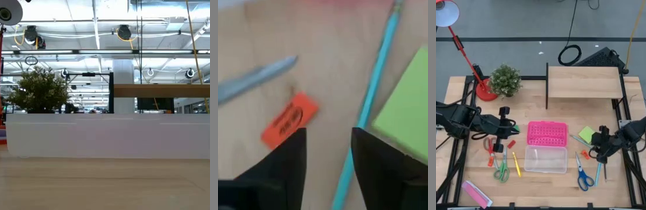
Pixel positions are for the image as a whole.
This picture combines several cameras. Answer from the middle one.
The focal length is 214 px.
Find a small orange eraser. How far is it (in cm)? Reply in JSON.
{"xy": [289, 120], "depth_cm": 16.2}
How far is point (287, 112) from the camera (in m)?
0.163
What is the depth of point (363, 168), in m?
0.088
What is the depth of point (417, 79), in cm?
15.1
